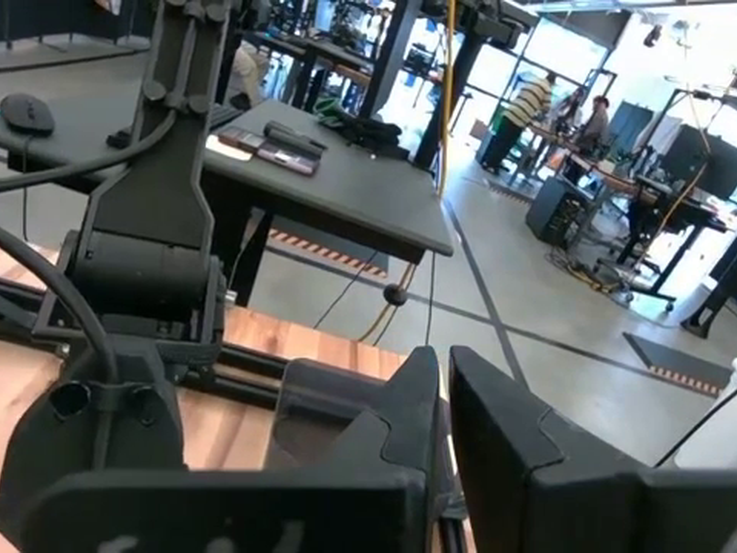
| the spot at (332, 218) camera range (feet) | 2.7 |
| camera depth of the spot at (567, 102) (feet) | 16.8 |
| farther one between the spot at (496, 248) and the spot at (578, 327) | spot at (496, 248) |
| Euclidean distance the spot at (332, 218) to the spot at (567, 102) (feet) | 16.8 |
| lens-to-spot at (335, 114) distance (feet) | 4.1 |
| camera depth of the spot at (650, 292) (feet) | 14.4 |
| camera range to the spot at (674, 188) (feet) | 13.2 |
